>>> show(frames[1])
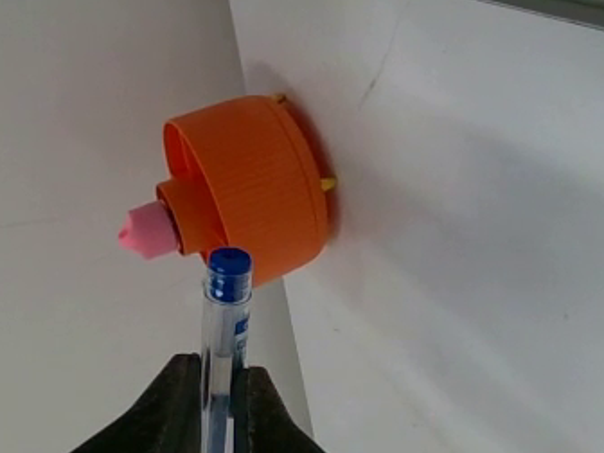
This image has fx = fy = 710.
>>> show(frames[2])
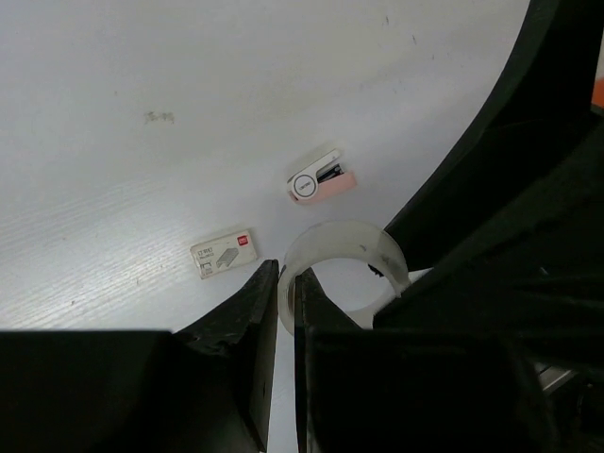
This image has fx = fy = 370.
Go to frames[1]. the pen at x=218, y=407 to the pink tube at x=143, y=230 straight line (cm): 41.0
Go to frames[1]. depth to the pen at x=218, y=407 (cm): 14.7
